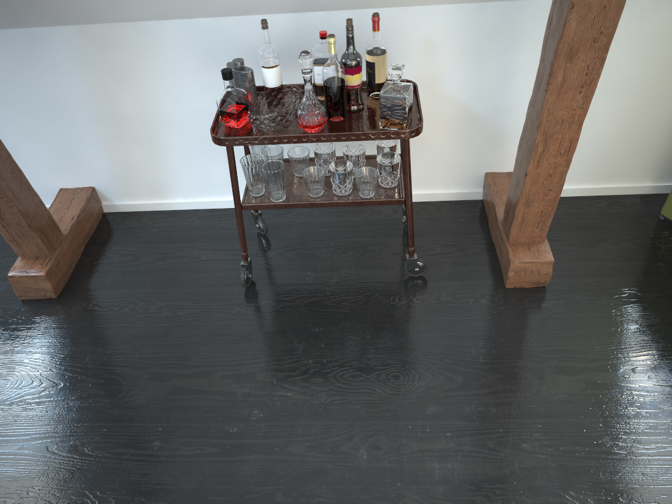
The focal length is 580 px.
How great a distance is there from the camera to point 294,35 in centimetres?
236

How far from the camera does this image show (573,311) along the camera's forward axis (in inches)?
90.8

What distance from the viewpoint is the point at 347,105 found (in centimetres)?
216

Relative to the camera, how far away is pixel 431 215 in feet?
9.22

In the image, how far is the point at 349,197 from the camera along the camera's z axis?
2.29 metres

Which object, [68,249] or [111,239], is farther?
[111,239]

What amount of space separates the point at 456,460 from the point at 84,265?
6.12 ft

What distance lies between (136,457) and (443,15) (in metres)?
1.99

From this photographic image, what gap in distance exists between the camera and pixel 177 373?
221 cm

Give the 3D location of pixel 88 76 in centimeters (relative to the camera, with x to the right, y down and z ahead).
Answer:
(-107, -76, 251)

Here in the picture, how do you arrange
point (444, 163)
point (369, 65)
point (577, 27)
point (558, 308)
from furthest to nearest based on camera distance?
point (444, 163) → point (558, 308) → point (369, 65) → point (577, 27)

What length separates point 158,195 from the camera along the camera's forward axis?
9.61ft

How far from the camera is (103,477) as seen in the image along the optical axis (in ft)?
6.28

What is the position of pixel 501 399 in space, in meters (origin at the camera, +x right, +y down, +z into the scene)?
(0.58, 0.51, 2.03)

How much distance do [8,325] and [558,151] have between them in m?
2.29

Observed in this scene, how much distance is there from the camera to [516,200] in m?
2.23

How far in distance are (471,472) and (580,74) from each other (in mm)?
1281

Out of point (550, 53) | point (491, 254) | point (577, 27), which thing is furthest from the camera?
point (491, 254)

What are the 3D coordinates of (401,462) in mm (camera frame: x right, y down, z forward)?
(211, 681, 1884)

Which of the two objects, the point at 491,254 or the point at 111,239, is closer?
the point at 491,254

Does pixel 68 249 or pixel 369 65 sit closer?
pixel 369 65

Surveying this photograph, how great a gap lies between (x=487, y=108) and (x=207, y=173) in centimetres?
134

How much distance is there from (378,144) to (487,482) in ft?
4.39
